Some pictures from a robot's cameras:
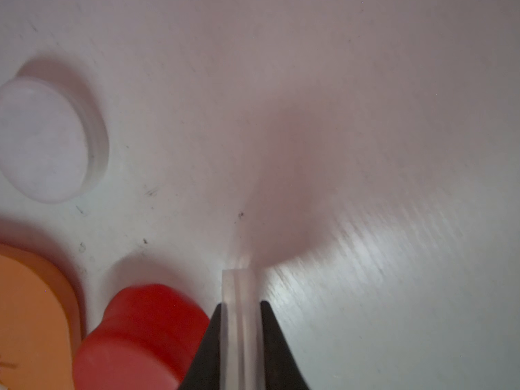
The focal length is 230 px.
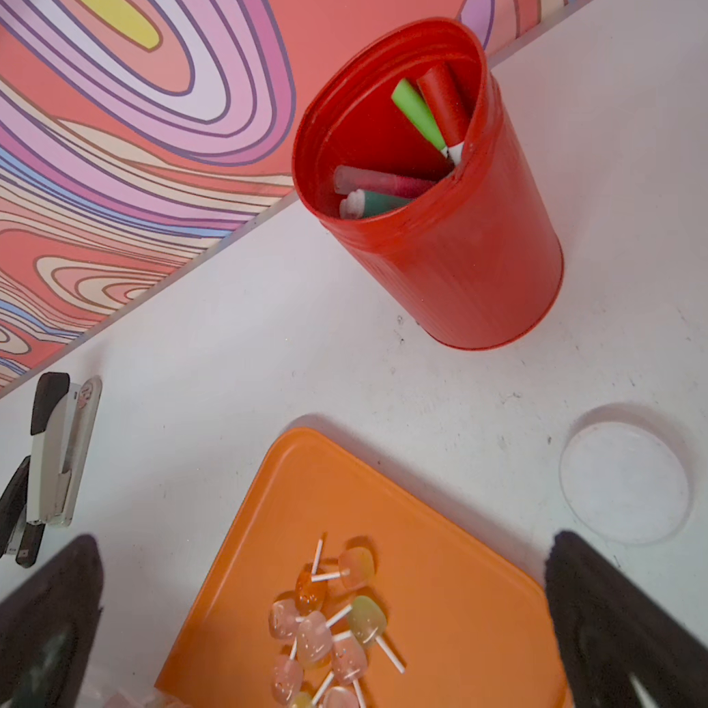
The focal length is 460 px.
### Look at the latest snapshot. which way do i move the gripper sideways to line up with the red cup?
right

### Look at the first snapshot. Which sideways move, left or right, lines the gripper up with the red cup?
left

